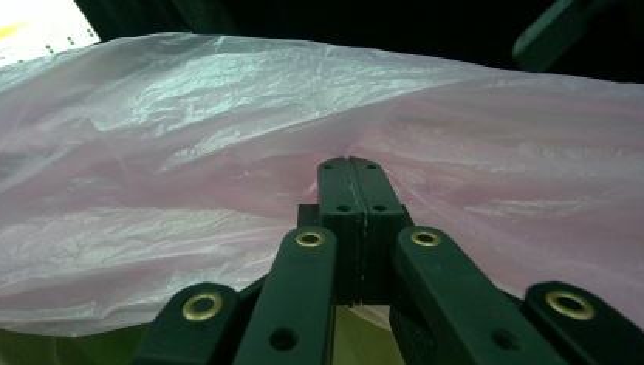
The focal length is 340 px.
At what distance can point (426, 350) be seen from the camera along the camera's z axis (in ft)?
0.23

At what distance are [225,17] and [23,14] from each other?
92.2 cm

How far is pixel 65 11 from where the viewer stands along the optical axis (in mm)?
1523

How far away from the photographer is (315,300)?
0.06m

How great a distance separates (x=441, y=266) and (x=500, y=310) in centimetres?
1.4

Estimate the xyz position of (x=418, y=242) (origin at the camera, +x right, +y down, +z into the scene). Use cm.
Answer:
(2.1, 1.3, 7.4)

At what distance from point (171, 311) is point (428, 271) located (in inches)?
1.86

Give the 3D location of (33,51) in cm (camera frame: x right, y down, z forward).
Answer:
(-126.9, -57.5, 146.1)

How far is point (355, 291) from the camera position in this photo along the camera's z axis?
3.38 inches

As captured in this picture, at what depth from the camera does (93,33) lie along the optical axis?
162.9 cm

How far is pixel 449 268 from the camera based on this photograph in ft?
0.21

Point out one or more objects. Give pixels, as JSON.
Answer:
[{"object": "pink film", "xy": [208, 143]}]

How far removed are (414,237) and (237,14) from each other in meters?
1.36

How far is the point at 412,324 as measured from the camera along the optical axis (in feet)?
0.24

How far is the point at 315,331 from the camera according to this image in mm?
52
